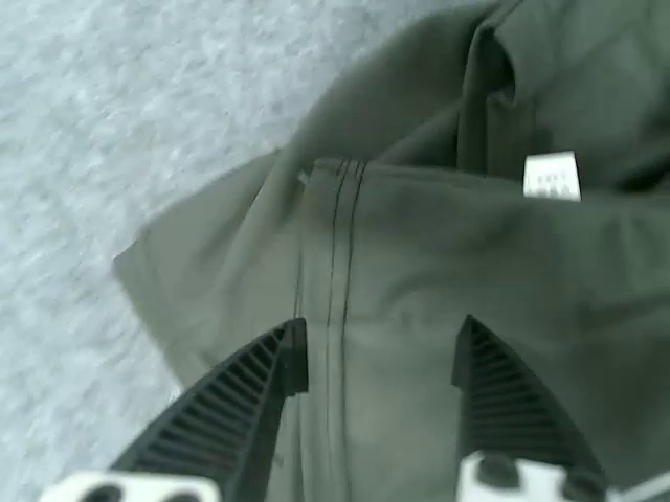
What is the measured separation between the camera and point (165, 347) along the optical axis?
0.195 metres

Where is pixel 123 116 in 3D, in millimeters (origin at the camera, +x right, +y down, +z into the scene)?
(-87, -56, 196)

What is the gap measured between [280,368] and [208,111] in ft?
0.391

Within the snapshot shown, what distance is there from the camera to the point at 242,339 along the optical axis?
0.180 m

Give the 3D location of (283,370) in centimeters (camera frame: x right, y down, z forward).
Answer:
(-1.2, 2.9, 11.7)

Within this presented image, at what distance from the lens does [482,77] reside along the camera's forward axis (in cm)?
15.6

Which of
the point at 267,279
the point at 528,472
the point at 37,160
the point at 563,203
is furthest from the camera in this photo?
the point at 37,160

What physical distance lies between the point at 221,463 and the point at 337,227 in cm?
10.0

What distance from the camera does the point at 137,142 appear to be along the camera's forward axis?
0.195 m

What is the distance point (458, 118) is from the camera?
0.162 meters

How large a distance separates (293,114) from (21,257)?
0.134m

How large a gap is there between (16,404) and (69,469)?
0.038 metres

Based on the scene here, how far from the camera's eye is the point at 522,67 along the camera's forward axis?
0.152 m

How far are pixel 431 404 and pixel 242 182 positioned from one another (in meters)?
0.110

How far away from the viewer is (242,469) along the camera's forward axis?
81 millimetres

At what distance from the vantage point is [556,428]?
0.285 feet

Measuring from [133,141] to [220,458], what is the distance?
153 millimetres

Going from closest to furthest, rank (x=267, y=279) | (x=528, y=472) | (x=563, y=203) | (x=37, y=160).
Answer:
(x=528, y=472) → (x=563, y=203) → (x=267, y=279) → (x=37, y=160)

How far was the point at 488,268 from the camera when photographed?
16.0cm

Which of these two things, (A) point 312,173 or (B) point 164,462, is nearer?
(B) point 164,462

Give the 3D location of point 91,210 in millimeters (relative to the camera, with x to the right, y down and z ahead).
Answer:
(-102, -17, 200)

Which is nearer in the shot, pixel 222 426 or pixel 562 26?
pixel 222 426

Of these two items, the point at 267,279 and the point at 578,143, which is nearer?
the point at 578,143
